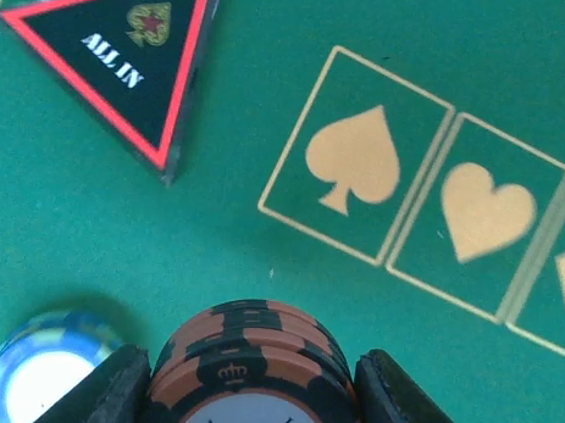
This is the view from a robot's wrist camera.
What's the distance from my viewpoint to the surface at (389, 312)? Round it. ~16 centimetres
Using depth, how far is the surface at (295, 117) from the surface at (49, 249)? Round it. ~8 centimetres
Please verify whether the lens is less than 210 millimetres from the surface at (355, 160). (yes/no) yes
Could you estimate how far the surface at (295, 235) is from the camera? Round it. ~15 centimetres
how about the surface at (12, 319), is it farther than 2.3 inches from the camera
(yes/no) yes
